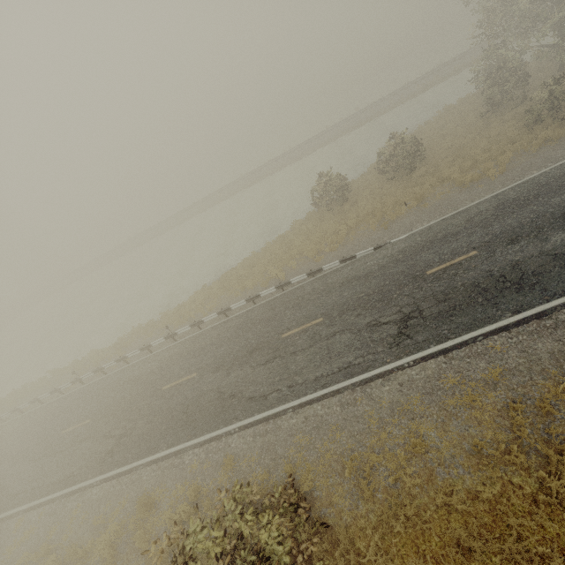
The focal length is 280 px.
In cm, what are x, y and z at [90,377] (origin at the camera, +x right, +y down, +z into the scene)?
(-1417, 700, 2084)

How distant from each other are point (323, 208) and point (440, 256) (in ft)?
37.7

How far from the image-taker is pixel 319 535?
7758 millimetres

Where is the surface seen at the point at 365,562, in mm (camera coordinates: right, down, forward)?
(2105, 7147, 7203)

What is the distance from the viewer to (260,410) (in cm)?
1170

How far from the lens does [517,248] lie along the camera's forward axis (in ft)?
38.0

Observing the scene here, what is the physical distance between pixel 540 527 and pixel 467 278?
7.94 metres

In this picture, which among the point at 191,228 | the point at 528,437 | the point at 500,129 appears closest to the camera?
the point at 528,437

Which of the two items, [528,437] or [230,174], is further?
[230,174]

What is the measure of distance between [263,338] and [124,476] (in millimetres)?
8637

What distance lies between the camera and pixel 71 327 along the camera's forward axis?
33.1 meters

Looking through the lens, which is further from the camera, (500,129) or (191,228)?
(191,228)

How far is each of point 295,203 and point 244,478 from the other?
24.1 m

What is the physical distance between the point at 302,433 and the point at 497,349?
23.8ft

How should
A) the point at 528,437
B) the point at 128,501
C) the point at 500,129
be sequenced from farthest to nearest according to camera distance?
the point at 500,129, the point at 128,501, the point at 528,437

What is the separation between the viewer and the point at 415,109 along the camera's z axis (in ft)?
107

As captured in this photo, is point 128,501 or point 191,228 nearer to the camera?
point 128,501

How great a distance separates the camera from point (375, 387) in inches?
406

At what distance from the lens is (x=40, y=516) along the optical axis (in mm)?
13172
